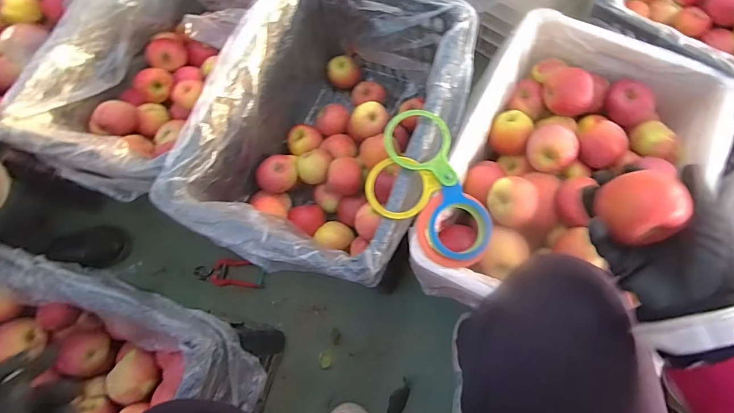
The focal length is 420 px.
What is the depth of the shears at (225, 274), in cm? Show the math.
Edges: (194, 270), (265, 276)
Physical size parallel to the image plane ≈ 14.7 cm
Size in pixels = √((265 - 194)² + (276 - 270)²) = 71 px
Distance from the camera = focal length · physical size / size in pixels = 420 · 14.7 / 71 = 87.0 cm
